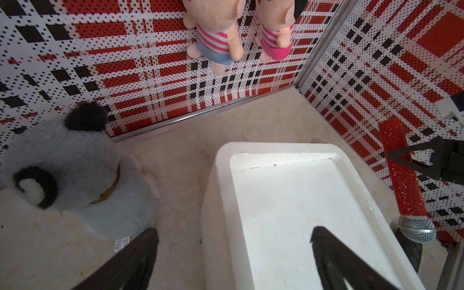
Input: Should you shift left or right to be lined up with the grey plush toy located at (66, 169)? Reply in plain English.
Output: Measured against the claw, the grey plush toy located at (66, 169) lies left.
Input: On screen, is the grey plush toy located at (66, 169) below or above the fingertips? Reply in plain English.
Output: In the camera image, the grey plush toy located at (66, 169) is above the fingertips.
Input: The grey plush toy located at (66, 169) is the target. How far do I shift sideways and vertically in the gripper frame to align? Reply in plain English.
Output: The alignment correction needed for the grey plush toy located at (66, 169) in the end effector's frame is 19.3 cm left and 2.2 cm down.
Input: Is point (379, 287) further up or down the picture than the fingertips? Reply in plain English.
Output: In the picture, point (379, 287) appears further down.
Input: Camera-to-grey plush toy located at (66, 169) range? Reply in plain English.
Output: Looking through the camera, the grey plush toy located at (66, 169) is about 18.7 cm away.
